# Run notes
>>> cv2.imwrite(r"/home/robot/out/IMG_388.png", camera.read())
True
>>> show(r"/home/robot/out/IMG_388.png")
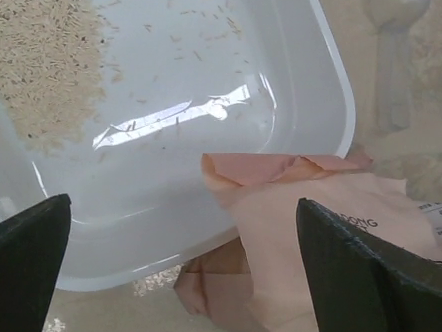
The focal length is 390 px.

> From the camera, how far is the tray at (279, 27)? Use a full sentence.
The distance from the camera to the tray at (279, 27) is 340 mm.
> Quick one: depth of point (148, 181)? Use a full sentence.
The picture puts point (148, 181) at a depth of 331 mm.
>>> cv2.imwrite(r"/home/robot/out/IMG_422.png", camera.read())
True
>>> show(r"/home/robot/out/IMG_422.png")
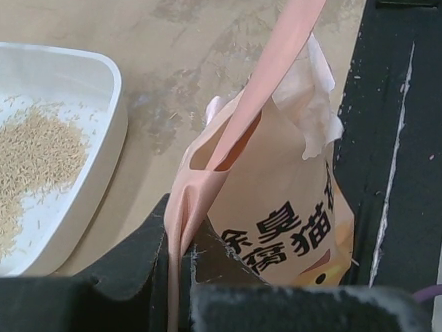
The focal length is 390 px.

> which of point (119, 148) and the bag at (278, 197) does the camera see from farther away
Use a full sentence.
Of point (119, 148) and the bag at (278, 197), the one with the larger depth is point (119, 148).
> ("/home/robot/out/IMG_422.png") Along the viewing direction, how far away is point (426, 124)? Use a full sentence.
Looking through the camera, point (426, 124) is about 392 mm away.
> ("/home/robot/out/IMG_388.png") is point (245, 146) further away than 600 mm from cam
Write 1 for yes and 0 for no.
0
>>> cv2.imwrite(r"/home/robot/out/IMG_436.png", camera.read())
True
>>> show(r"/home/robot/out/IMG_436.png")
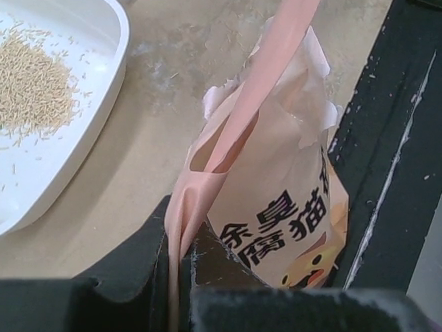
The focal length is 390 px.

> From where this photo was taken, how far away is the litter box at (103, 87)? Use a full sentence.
The depth of the litter box at (103, 87) is 344 mm.
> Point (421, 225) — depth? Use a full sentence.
The distance between the lens and point (421, 225) is 374 mm.
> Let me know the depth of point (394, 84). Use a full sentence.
Looking through the camera, point (394, 84) is about 420 mm away.
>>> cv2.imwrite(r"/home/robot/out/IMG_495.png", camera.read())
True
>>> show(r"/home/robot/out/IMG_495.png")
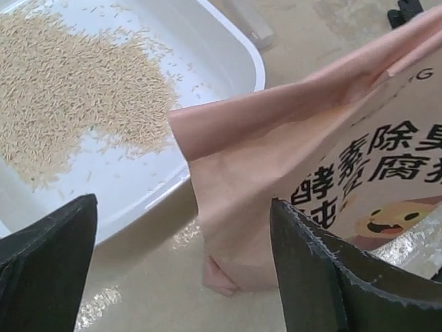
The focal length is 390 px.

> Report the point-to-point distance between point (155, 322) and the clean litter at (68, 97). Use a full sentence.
Taking depth into account, point (155, 322) and the clean litter at (68, 97) are 248 mm apart.
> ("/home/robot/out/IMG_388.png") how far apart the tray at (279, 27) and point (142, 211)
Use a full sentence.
The direct distance between the tray at (279, 27) and point (142, 211) works out to 200 mm.
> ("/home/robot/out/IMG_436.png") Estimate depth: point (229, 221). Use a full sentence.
The picture puts point (229, 221) at a depth of 168 mm.
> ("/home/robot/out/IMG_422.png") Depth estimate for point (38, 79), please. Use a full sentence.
Point (38, 79) sits 519 mm from the camera.
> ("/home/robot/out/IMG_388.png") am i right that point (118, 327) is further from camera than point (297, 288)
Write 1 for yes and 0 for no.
1
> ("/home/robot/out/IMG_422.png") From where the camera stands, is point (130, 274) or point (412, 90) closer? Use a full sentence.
Looking at point (130, 274) and point (412, 90), what sits nearer the lens is point (130, 274).
